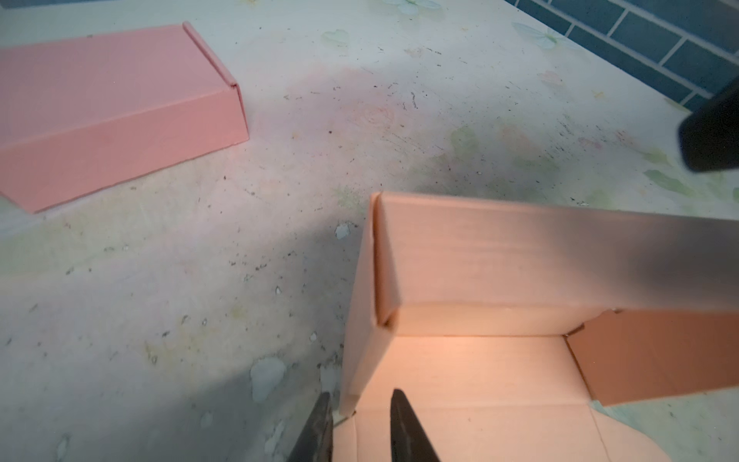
How far are the box floor seen at x=479, y=380 and the surface at x=447, y=109 from each other?
A. 26cm B. 13cm
A

what depth is the finished pink box seen at x=112, y=108 at
A. 17cm B. 4cm C. 8cm
A

Under 80cm from the camera, the surface at x=326, y=24?
A. Yes B. No
A

Let me check the distance from the finished pink box seen at x=112, y=108 to the surface at x=316, y=412.
A. 11cm B. 85cm C. 43cm D. 21cm
D

What distance is the box floor seen at x=479, y=380 from the camera at?
A. 15cm B. 9cm
A

